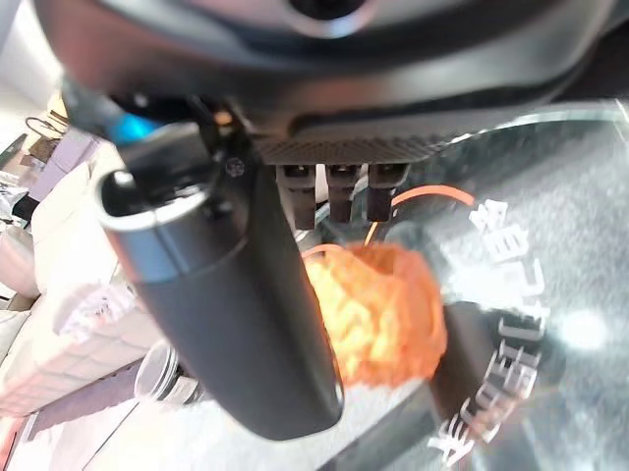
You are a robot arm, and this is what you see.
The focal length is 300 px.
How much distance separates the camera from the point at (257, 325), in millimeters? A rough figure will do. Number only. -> 65
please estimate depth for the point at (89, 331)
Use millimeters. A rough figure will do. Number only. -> 816
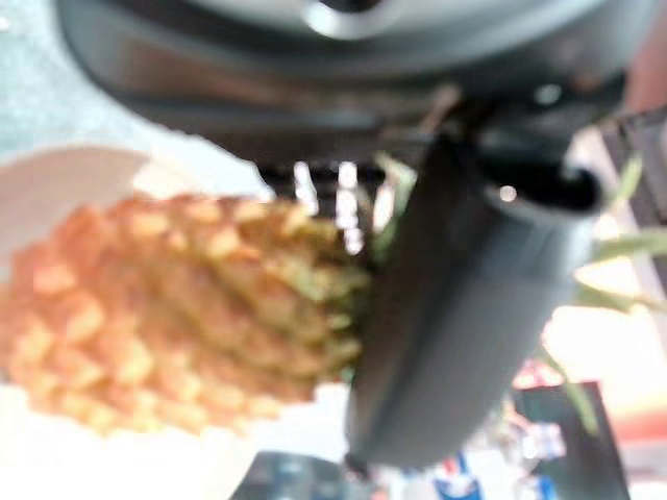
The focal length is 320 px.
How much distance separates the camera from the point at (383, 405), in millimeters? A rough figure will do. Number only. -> 68
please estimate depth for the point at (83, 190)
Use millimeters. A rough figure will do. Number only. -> 147
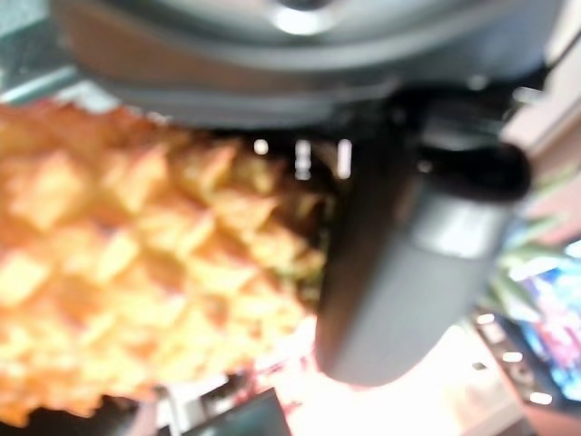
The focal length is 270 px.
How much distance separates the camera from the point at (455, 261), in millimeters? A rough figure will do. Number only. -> 54
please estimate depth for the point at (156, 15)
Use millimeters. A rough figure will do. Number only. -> 39
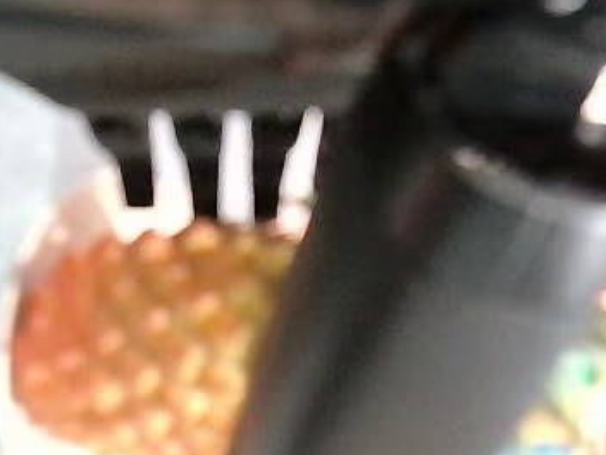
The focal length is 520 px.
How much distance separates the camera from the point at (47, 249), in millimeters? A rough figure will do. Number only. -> 193
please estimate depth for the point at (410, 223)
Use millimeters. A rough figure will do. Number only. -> 50
